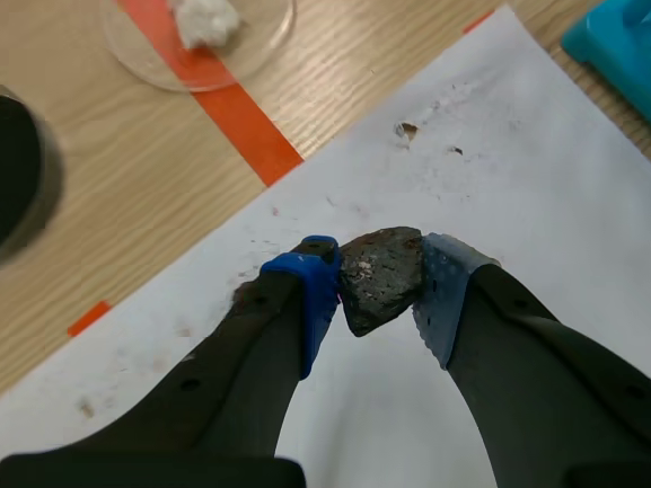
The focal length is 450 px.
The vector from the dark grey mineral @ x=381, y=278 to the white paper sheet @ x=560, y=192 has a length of 10.3 centimetres.
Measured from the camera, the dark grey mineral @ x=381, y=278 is 13.0 centimetres away.
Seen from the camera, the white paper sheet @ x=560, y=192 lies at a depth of 18.3 centimetres.
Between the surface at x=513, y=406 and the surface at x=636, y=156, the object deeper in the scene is the surface at x=636, y=156.
